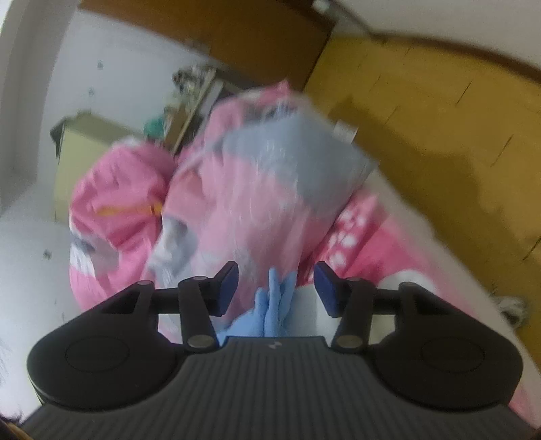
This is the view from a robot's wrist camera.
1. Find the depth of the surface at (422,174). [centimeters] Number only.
77.7
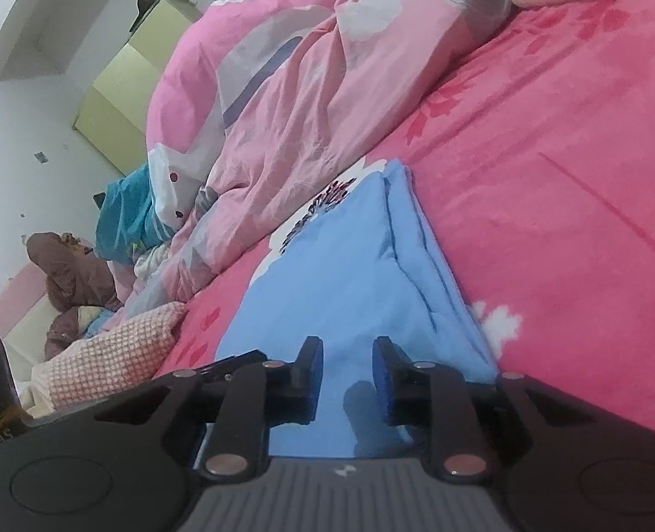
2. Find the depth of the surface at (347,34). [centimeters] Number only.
54.5
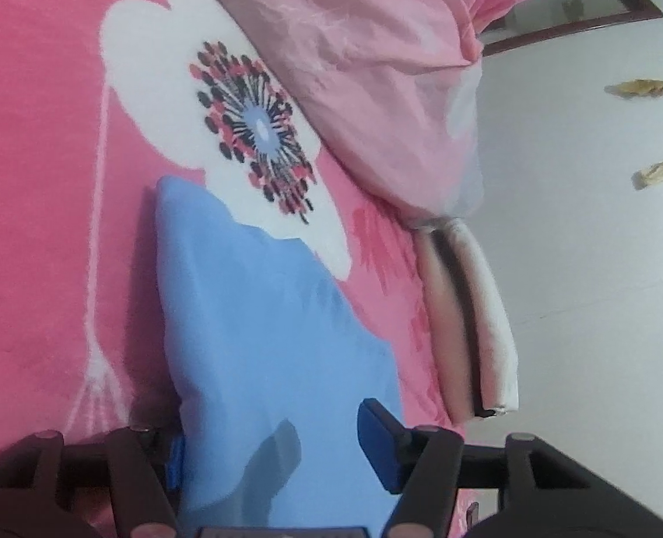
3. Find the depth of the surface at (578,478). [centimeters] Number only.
7.2
